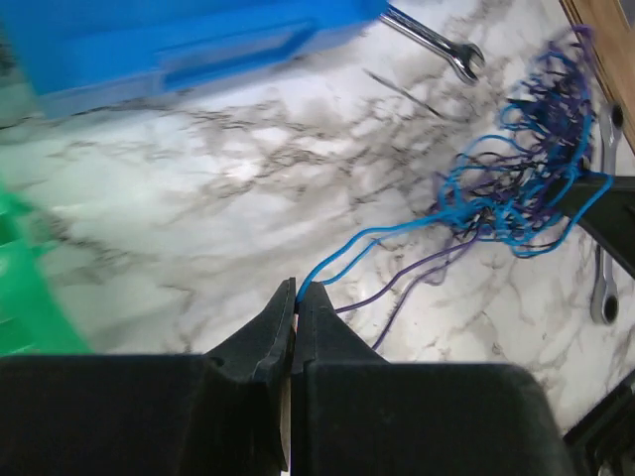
Query: Between the surface at (x=406, y=110) and the surface at (x=313, y=93), how far is it?
Result: Close to 7.3 cm.
Query: How far from the camera would you say the surface at (x=406, y=110) is?
Result: Roughly 26.7 cm from the viewpoint.
Query: How far does the surface at (x=313, y=93) lie from the point of view of this shot?
Result: Maybe 23.1 cm.
